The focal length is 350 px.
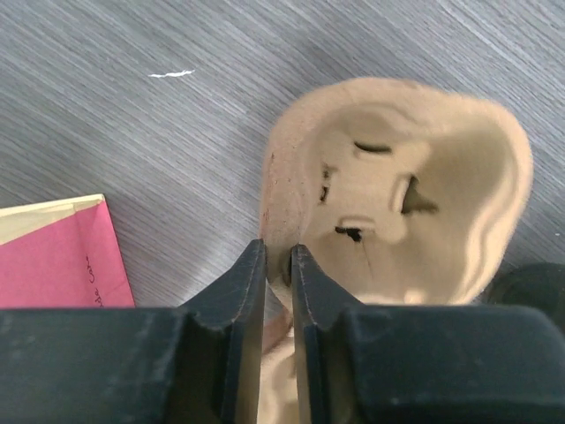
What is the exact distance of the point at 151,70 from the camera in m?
0.192

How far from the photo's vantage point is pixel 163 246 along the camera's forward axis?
8.52 inches

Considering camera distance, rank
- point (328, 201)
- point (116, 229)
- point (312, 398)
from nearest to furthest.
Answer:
point (312, 398), point (328, 201), point (116, 229)

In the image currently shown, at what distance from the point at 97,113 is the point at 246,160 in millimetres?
89

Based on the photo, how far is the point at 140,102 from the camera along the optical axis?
19.6cm

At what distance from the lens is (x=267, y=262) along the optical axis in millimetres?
142

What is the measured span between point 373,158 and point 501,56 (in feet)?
0.323

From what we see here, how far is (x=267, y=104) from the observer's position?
0.197m

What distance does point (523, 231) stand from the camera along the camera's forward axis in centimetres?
21.7

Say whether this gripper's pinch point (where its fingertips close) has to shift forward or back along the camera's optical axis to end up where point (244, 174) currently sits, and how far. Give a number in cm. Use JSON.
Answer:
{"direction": "forward", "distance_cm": 5.7}

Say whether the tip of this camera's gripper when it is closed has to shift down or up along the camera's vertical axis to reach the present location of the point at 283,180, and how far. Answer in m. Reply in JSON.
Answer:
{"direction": "up", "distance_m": 0.030}

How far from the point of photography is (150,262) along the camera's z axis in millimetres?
219

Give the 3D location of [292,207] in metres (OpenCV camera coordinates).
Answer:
(0.004, -0.002, 0.140)

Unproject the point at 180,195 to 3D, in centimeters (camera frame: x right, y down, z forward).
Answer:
(-6.2, -1.0, 20.9)

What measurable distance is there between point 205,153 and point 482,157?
0.144 metres

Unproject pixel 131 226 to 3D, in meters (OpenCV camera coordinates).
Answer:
(-0.094, 0.009, 0.213)

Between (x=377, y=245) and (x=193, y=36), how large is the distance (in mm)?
151

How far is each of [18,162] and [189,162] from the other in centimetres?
10.2

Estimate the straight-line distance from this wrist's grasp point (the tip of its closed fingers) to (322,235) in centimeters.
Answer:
4.4

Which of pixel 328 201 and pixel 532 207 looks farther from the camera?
pixel 532 207

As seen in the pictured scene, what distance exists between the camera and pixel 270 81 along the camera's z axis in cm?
19.5

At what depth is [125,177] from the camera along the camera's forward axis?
20.6cm

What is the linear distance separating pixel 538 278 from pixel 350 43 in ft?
0.581

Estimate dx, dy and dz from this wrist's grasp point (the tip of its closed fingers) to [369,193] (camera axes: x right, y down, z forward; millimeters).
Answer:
(49, -28, 35)

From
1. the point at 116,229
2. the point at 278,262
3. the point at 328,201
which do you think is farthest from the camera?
the point at 116,229

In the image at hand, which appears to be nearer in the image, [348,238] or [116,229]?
[348,238]

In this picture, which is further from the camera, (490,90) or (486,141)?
(490,90)
